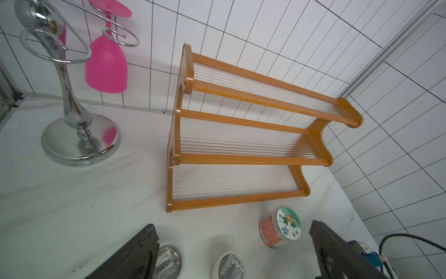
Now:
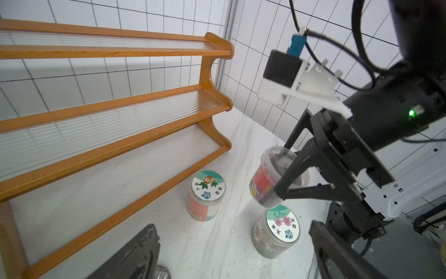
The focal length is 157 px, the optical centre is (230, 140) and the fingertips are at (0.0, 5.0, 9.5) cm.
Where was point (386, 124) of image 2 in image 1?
out of view
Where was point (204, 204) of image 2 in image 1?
[280, 236]
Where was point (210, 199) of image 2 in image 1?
[287, 236]
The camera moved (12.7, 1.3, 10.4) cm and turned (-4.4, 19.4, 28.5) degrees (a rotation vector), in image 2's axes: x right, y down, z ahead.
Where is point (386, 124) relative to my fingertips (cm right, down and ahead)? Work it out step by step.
Match in image 1: out of view, so can't triangulate
Depth by eye ≈ 14.1 cm
Right of the camera = (x − centre x) × depth ÷ focal length = (386 − 230) × 14.1 ÷ 157 = 14.0 cm
Down from the camera = (y − centre y) × depth ÷ focal length = (124 − 140) × 14.1 ÷ 157 = -1.4 cm
From the fingertips = (right, down, depth) − fingertips = (14.0, -1.4, 14.1) − (0.0, 5.0, 9.5) = (14.0, -6.4, 4.6) cm
Is that point where the fingertips would close? no
